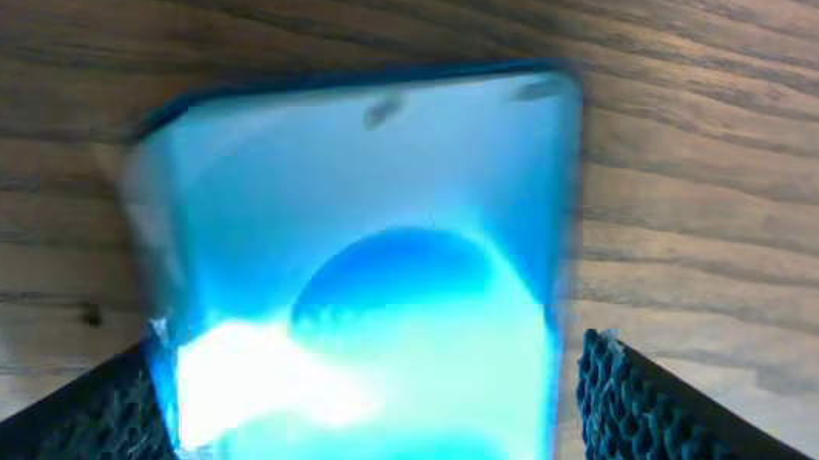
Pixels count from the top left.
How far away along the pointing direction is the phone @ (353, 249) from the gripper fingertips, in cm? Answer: approximately 0.7cm
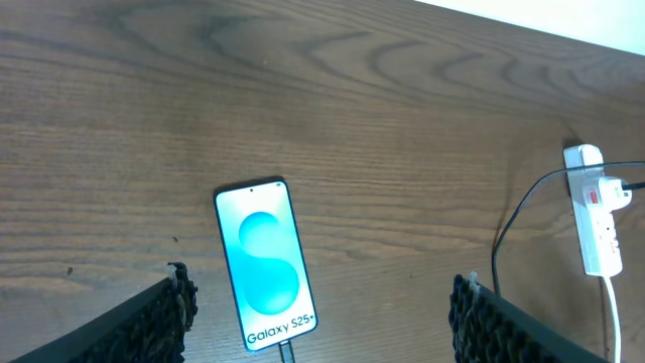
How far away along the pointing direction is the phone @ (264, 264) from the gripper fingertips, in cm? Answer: approximately 18.2cm
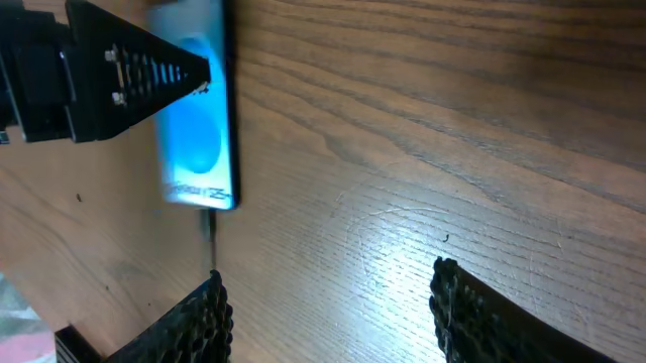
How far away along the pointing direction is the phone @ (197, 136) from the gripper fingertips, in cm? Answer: approximately 17.0cm
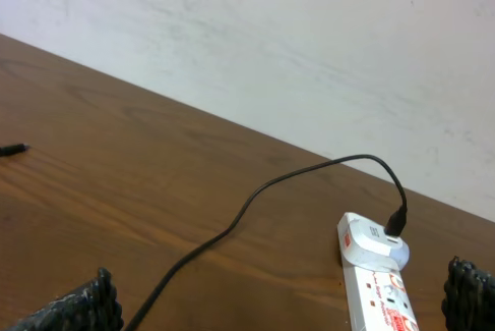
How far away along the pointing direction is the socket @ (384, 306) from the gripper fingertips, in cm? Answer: approximately 16.5cm
